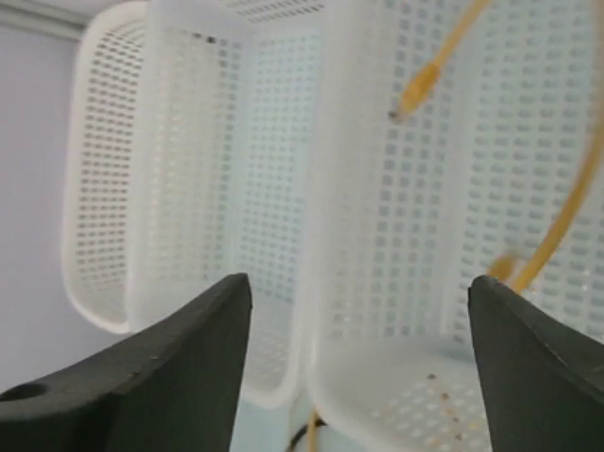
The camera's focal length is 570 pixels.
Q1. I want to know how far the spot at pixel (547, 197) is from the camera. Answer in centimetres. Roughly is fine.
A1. 35

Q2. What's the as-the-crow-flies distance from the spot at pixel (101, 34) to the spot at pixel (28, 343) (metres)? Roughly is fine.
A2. 0.39

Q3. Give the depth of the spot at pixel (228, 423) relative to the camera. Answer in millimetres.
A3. 128

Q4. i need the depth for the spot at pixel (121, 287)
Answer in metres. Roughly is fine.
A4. 0.74

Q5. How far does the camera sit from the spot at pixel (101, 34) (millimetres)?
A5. 708

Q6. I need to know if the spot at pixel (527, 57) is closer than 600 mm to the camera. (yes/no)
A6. Yes

